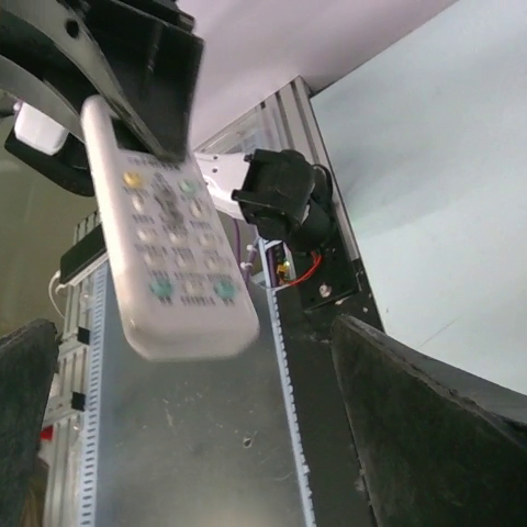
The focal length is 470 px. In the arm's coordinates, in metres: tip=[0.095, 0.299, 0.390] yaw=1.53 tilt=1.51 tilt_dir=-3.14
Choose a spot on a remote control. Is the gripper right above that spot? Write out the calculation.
Remote control: at (180, 290)
Where the gripper would land: (217, 332)
Offset right in the image ≈ -0.008 m
Offset up in the image ≈ 0.015 m
Image right, in the arm's axes = (cos(yaw), sin(yaw)) = (cos(1.53), sin(1.53)) = (0.041, 0.999)
Image up, in the arm's axes = (-sin(yaw), cos(yaw)) = (-0.999, 0.041)
Move = offset right × image right + offset up × image up = -0.008 × (0.041, 0.999) + 0.015 × (-0.999, 0.041) = (-0.015, -0.007) m
Target = tip + move = (0.095, 0.299) + (-0.015, -0.007) = (0.080, 0.292) m
Distance to move = √((-0.015)² + (-0.007)²) = 0.017 m
Lined up (within 0.02 m)? 0.017 < 0.02, so yes
